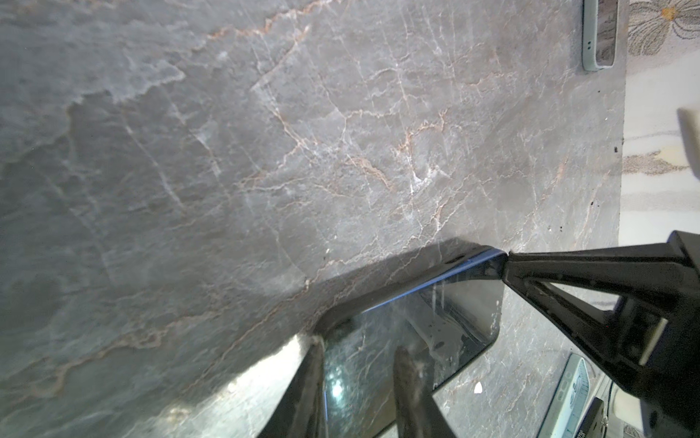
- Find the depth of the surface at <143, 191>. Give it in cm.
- 7.6 cm
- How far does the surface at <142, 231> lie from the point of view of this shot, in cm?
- 7.6 cm
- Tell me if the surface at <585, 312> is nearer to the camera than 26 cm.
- Yes
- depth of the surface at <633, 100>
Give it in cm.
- 42.5 cm
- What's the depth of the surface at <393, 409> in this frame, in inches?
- 5.3 in
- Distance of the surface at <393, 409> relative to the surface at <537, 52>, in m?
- 0.274 m
